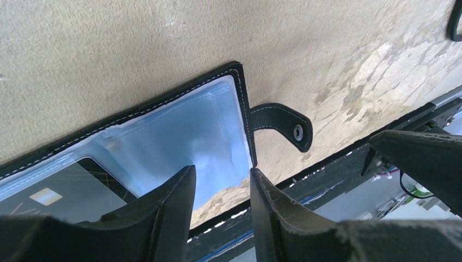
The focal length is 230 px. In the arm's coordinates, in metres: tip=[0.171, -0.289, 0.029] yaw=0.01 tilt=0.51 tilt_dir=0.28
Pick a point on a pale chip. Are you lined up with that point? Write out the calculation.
Pale chip: at (52, 191)
Going straight down, the gripper lands at: (213, 157)
Gap right in the picture ≈ -0.086 m
Gap up in the picture ≈ 0.018 m (measured in the arm's xy plane; from this camera angle, the point appears below the landing spot)
Picture right, in the arm's axes = (cos(yaw), sin(yaw)) = (cos(0.01), sin(0.01)) = (1.000, 0.010)
Picture up, in the arm's axes = (-sin(yaw), cos(yaw)) = (-0.010, 1.000)
Move = gap right * picture right + gap up * picture up = -0.086 * (1.000, 0.010) + 0.018 * (-0.010, 1.000) = (-0.086, 0.017) m
New position = tip + move = (0.171, -0.289) + (-0.086, 0.017) = (0.085, -0.272) m
Length of the move = sqrt((-0.086)^2 + 0.017^2) = 0.088 m
Lined up (within 0.02 m)? 0.088 >= 0.02, so no
